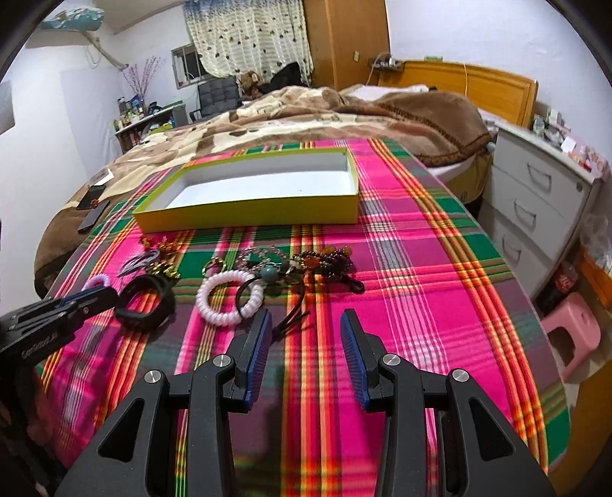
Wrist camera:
Operator: In three-dimensional space, how far apart are the jewelry at (267, 267) and pixel (234, 280)?
A. 0.017 meters
B. 0.033 meters
Robot: B
Operator: In three-dimensional space, how far apart are pixel (235, 79) and the empty yellow box at (248, 214)?
A. 5.648 meters
B. 2.596 meters
C. 12.287 meters
Robot: B
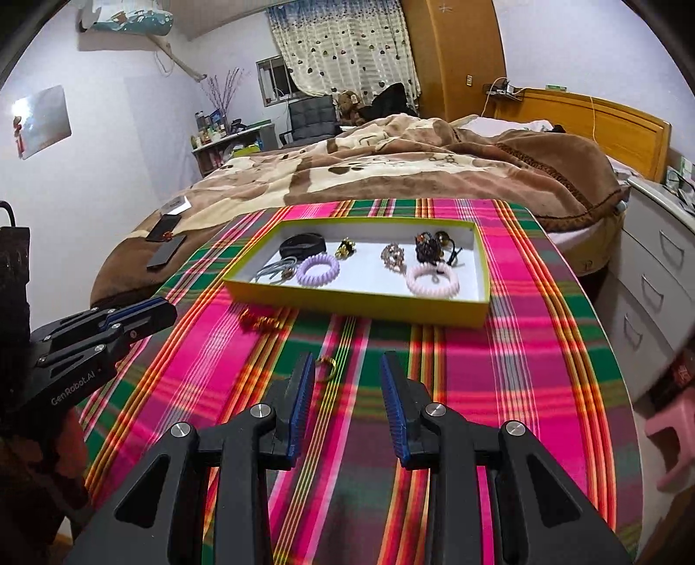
Operator: In three-dimensional space, how far apart are the yellow-walled tray at (361, 307) and the bench at (544, 348)?
A. 0.081 meters
B. 0.176 meters
C. 0.037 meters
Robot: B
Operator: In three-dimensional space, how far apart are pixel (401, 82) and the bed at (391, 174)?
A. 2.965 meters
B. 6.021 meters
C. 4.225 meters
D. 2.080 meters
Robot: D
